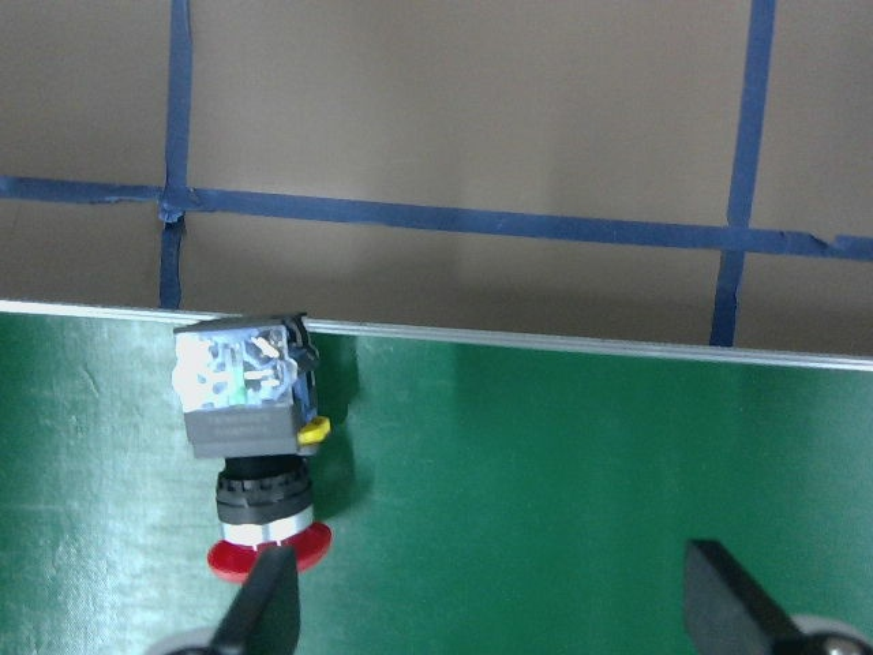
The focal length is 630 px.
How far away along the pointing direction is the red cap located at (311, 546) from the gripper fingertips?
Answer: 1.6 inches.
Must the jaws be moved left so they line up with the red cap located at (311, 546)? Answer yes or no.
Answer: Yes.
